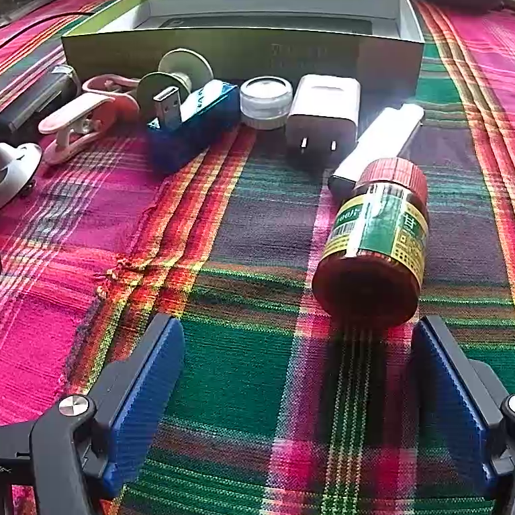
Prompt: For my lab report, what is the width of the pill bottle (mm)? A rough figure will do.
Response: Something like 28mm.

Prompt: depth from camera for the pill bottle
In mm, please. A rough figure will do.
Response: The camera is 110mm from the pill bottle.

Prompt: How far is the pill bottle seen at (x=369, y=274) to the pink-and-green plaid cloth seen at (x=291, y=501) (mm)? A rough figure will do.
Response: It's about 65mm.

